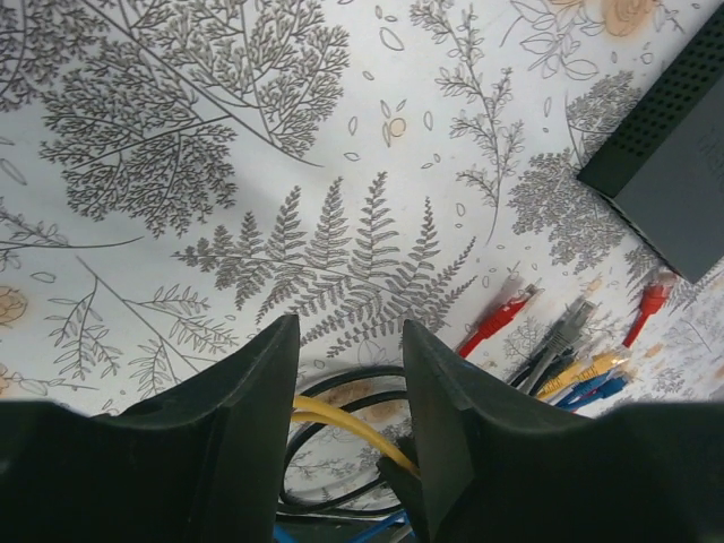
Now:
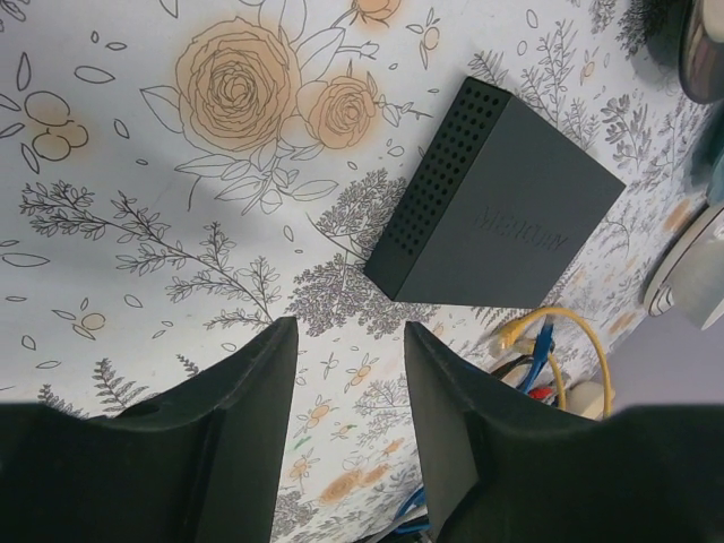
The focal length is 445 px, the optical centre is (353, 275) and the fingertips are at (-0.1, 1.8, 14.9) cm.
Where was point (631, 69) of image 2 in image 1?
out of view
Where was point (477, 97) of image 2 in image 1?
out of view
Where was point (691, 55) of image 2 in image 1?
out of view
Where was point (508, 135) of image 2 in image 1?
out of view
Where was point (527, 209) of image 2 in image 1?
out of view
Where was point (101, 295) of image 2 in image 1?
[414, 101]
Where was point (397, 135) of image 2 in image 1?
[654, 41]
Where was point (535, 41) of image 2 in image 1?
out of view
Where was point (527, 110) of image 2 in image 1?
out of view
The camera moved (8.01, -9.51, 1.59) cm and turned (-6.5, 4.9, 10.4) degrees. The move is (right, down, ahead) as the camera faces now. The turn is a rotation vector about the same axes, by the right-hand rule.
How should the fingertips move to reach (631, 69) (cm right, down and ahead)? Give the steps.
Same point in image 1: out of view, so can't triangulate
Depth by eye ~ 25.3 cm
Right of the camera ~ 16.1 cm
Down from the camera ~ -11.9 cm
From the fingertips = (right, down, depth) - fingertips = (16.1, -11.9, 25.3) - (-0.1, 1.8, 14.9) = (16.2, -13.7, 10.4) cm
Between the fingers? no
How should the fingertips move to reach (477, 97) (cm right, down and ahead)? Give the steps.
Same point in image 1: out of view, so can't triangulate
Depth by eye ~ 18.0 cm
Right of the camera = (x - centre x) * depth / focal length = (477 - 353) * 18.0 / 445 = 5.0 cm
Down from the camera = (y - centre y) * depth / focal length = (97 - 275) * 18.0 / 445 = -7.2 cm
From the fingertips = (right, down, depth) - fingertips = (5.0, -7.2, 18.0) - (-0.1, 1.8, 14.9) = (5.1, -9.0, 3.1) cm
Between the fingers? no
